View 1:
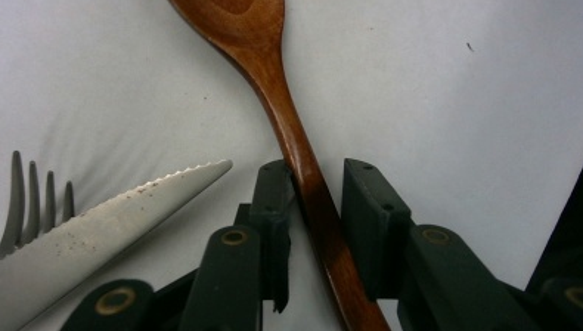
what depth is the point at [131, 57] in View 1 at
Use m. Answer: 0.113
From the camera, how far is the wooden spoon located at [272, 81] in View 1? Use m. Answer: 0.093
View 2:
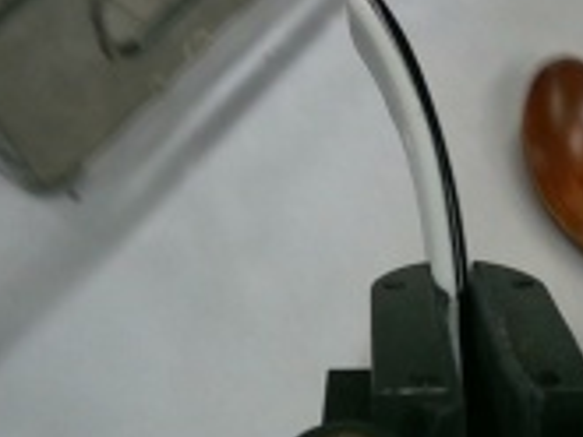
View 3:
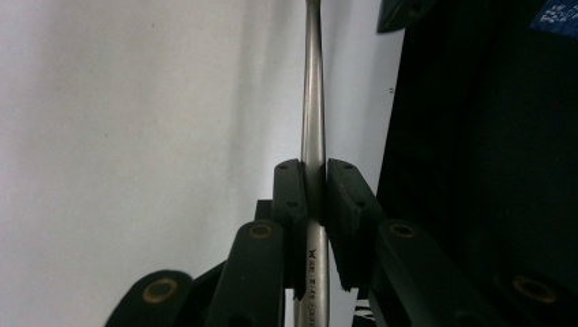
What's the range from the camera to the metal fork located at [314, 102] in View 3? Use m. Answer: 0.095
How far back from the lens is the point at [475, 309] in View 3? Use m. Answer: 0.047
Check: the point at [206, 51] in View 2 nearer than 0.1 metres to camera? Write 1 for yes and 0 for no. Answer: 0
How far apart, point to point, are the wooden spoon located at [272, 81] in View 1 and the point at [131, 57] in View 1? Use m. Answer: 0.057
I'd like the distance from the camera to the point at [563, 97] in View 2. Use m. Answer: 0.220
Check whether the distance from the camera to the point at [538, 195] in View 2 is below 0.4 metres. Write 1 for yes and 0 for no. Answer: 1
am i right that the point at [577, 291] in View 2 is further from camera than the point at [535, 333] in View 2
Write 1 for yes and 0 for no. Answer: 1
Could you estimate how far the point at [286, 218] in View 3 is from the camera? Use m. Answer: 0.073
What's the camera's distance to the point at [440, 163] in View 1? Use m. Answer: 0.115
